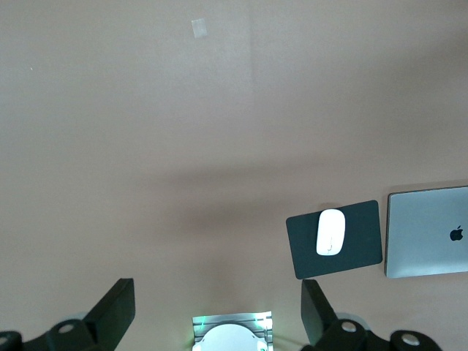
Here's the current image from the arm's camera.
Q1. Let's figure out how wide the mouse is. In cm, please.
A1. Close to 6.0 cm.

Q2. what is distance of the laptop to the camera
In cm, please.
A2. It's about 63.2 cm away.

Q3. how far is the laptop at (428, 234) from the mouse at (331, 232) in real life
In cm, please.
A3. ~22.5 cm

